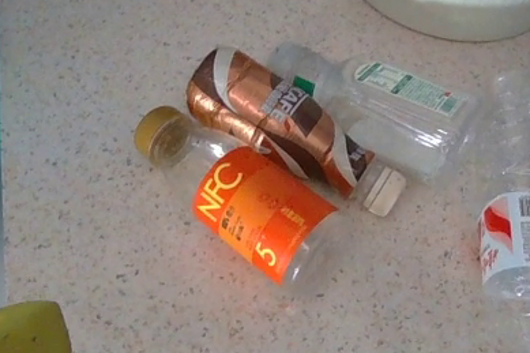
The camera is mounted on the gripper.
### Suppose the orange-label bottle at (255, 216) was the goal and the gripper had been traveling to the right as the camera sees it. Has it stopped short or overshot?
overshot

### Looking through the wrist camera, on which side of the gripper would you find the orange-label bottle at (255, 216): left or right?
left

